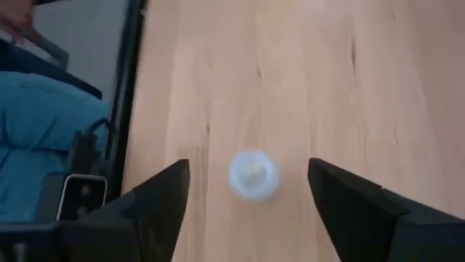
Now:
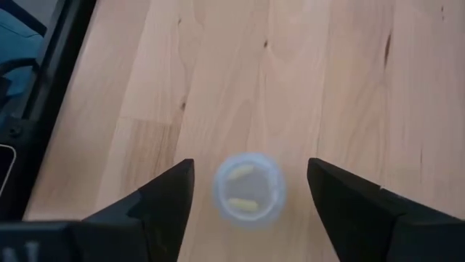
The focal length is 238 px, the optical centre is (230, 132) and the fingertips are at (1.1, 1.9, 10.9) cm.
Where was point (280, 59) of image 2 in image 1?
[272, 82]
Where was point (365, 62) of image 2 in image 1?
[338, 70]
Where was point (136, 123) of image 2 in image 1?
[178, 149]
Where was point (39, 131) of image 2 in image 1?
[116, 166]
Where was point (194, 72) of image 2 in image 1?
[211, 104]
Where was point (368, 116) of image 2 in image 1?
[348, 112]
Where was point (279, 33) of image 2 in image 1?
[267, 62]
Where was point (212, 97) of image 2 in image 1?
[227, 120]
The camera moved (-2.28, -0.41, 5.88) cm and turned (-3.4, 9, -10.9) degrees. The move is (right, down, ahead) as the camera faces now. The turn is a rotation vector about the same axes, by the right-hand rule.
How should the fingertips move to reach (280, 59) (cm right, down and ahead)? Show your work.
Same point in image 1: (272, 82)
Lens distortion: small
With the camera's turn undone = (272, 82) rotated by (3.4, -9, 10.9) degrees = (245, 73)
Disparity in x = 245 − 280 = -35 px
Pixels from centre = 245 − 230 = 15 px
Depth = (focal length × move right − pixels from centre × move ahead) / disparity = (238 × (-2.28) − 15 × 5.88) / (-35) = (-542.64 − 88.2) / (-35) = -630.84 / (-35) = 18.0 cm
Right of the camera = (x − centre x) × depth / focal length = (280 − 230) × 18.0 / 238 = 3.8 cm
Down from the camera = (y − centre y) × depth / focal length = (59 − 132) × 18.0 / 238 = -5.5 cm
From the fingertips = (right, down, depth) − fingertips = (3.8, -5.5, 18.0) − (1.1, 1.9, 10.9) = (2.7, -7.4, 7.1) cm
Between the fingers? no
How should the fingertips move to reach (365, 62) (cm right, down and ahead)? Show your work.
Same point in image 1: (338, 70)
Lens distortion: small
With the camera's turn undone = (338, 70) rotated by (3.4, -9, 10.9) degrees = (307, 76)
Disparity in x = 307 − 365 = -58 px
Pixels from centre = 307 − 230 = 77 px
Depth = (focal length × move right − pixels from centre × move ahead) / disparity = (238 × (-2.28) − 77 × 5.88) / (-58) = (-542.64 − 452.76) / (-58) = -995.4 / (-58) = 17.2 cm
Right of the camera = (x − centre x) × depth / focal length = (365 − 230) × 17.2 / 238 = 9.8 cm
Down from the camera = (y − centre y) × depth / focal length = (62 − 132) × 17.2 / 238 = -5.1 cm
From the fingertips = (right, down, depth) − fingertips = (9.8, -5.1, 17.2) − (1.1, 1.9, 10.9) = (8.7, -7.0, 6.3) cm
Between the fingers? no
